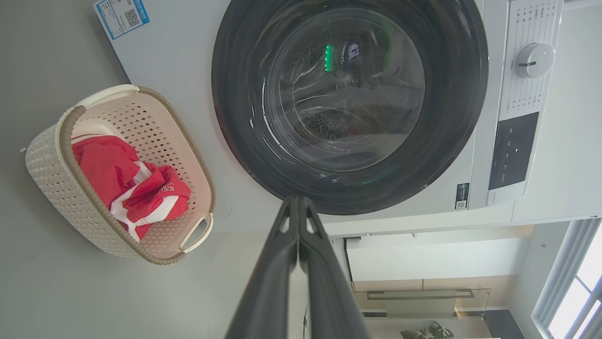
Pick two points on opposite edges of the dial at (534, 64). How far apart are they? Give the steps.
Actual size ≈ 5.5 cm
Opposite edges: (534, 77), (535, 42)
Size in the image = √((535 − 534)² + (77 − 42)²) = 35 px
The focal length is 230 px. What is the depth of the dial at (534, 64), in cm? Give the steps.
Distance = focal length × actual size ÷ size in the image = 230 × 5.5 ÷ 35 = 36.1 cm
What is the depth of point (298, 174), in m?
0.506
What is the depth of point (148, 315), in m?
0.485
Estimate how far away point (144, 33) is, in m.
0.436
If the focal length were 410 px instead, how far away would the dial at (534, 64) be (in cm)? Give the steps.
Distance = focal length × actual size ÷ size in the image = 410 × 5.5 ÷ 35 = 64.4 cm
